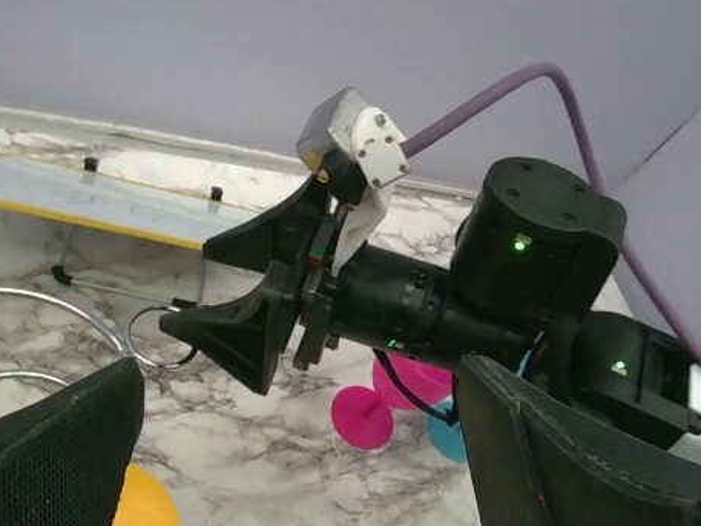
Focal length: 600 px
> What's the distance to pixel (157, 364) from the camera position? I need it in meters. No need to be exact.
Roughly 0.59 m from the viewpoint.
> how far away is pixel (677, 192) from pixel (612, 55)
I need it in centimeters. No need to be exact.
28 cm or so.
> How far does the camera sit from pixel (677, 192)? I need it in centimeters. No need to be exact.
It's about 100 cm away.
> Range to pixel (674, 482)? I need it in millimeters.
The depth is 71 mm.
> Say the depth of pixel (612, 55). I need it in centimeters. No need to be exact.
Roughly 85 cm.
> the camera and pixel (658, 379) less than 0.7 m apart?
Yes
